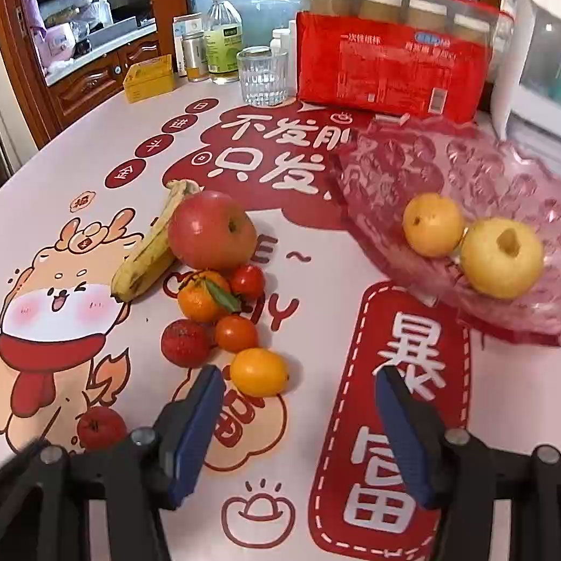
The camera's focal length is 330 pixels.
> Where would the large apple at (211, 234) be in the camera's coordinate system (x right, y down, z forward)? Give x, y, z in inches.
[-2.5, -1.4, 9.1]
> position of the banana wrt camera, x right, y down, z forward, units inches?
[-4.7, -0.9, 9.8]
